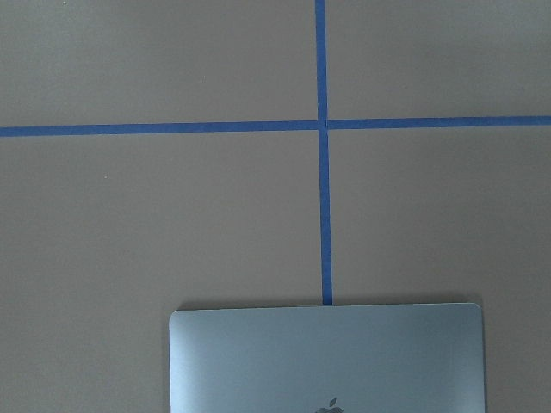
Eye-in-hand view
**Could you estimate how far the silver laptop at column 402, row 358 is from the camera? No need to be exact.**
39 centimeters

